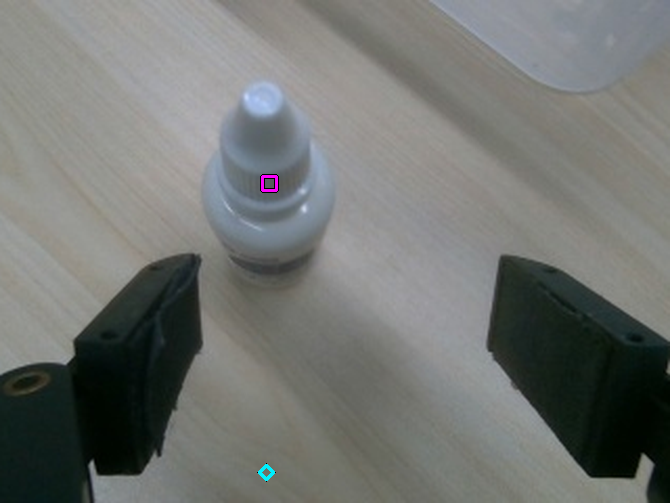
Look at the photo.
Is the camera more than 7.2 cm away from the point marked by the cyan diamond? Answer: Yes
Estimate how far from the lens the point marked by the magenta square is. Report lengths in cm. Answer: 8.2 cm
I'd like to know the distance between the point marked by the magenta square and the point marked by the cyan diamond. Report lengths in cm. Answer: 9.2 cm
